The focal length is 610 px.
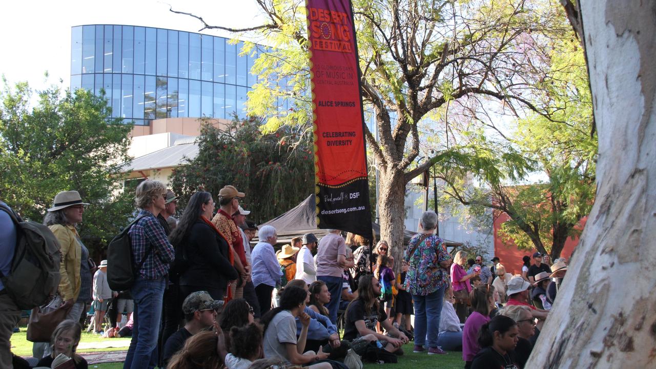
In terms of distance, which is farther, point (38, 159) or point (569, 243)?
point (569, 243)

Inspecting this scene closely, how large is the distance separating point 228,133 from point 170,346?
23.8m

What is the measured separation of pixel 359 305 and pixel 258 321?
2970 millimetres

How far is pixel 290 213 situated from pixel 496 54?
6.84 meters

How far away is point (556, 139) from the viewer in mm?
22375

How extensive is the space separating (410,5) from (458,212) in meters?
22.3

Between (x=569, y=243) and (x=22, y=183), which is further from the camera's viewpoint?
(x=569, y=243)

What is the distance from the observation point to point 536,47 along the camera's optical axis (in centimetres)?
1444

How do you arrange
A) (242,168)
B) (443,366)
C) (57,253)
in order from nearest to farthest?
1. (57,253)
2. (443,366)
3. (242,168)

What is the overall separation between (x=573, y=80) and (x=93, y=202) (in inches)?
922

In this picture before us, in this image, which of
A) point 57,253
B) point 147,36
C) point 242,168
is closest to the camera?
point 57,253

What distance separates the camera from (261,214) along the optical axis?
1034 inches

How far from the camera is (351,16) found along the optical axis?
7.16 m

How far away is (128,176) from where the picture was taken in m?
34.7

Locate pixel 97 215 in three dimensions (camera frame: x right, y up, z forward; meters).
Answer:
(-11.31, -1.52, 29.78)

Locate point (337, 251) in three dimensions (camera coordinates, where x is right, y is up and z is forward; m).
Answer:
(0.14, -0.96, 8.68)

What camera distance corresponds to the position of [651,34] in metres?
1.87

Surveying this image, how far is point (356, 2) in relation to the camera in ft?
43.3

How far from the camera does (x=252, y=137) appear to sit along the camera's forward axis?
89.1ft

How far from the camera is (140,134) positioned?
55.1m

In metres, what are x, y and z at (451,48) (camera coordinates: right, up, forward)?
(2.84, 3.13, 14.01)

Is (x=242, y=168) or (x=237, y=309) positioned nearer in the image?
(x=237, y=309)

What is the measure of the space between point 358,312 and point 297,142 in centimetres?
844
